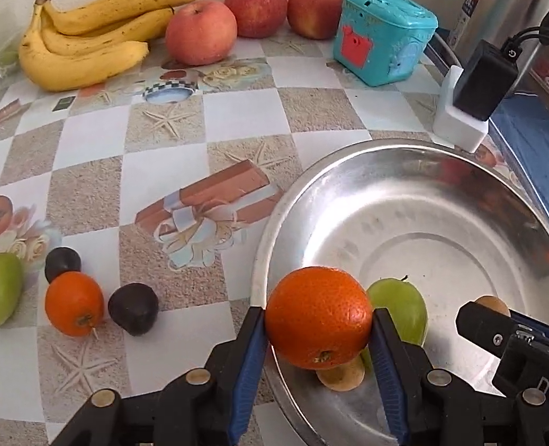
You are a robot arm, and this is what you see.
Seen from the camera, the spot at (x=289, y=251) lies at a depth of 182 mm.
Looking through the camera, the dark plum at pixel (x=133, y=309) is about 156 mm away.
In terms of distance to the camera, between the big orange at pixel (x=318, y=317) and the checkered tablecloth at pixel (x=229, y=121) the larger belongs to the checkered tablecloth.
The distance between the lens and the small orange at pixel (x=74, y=303) is 145 mm.
Seen from the camera, the steel bowl at pixel (x=414, y=174) lies at a depth of 224 mm.
Taking the spot at (x=423, y=226) as the reference, the spot at (x=183, y=75) is farther away by 67 mm.
Relative to the camera, the white block at pixel (x=459, y=125) sits at a depth of 254 mm.
